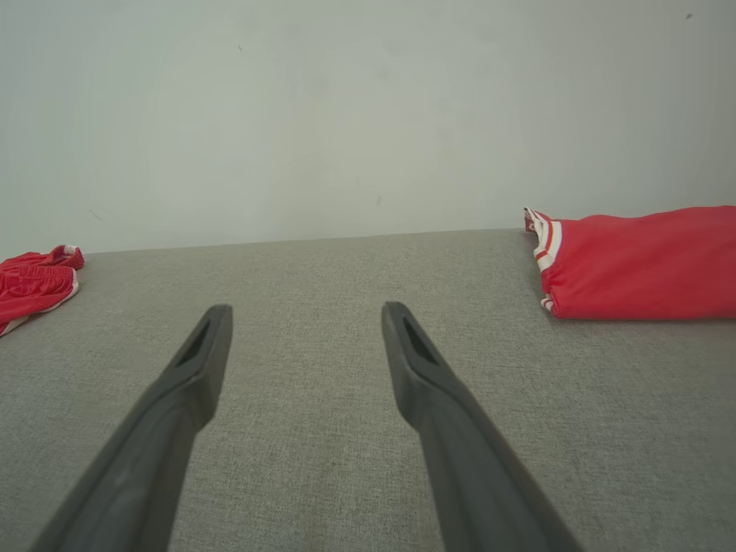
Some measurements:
Q1. Which is nearer in depth, the spot at (582, 523) or the spot at (19, 102)?
A1. spot at (582, 523)

Q2. Could you estimate how far the spot at (573, 470) is from the camera, in mm? Number only.
A2. 192

Q3. From the camera, how far is the spot at (378, 161), in mm? Number only.
A3. 567

Q4. which is nearer, the spot at (216, 33) or the spot at (241, 367)
A4. spot at (241, 367)

Q5. Where along the depth axis is the spot at (257, 37), counting from the camera, in mm? Number only.
A5. 502

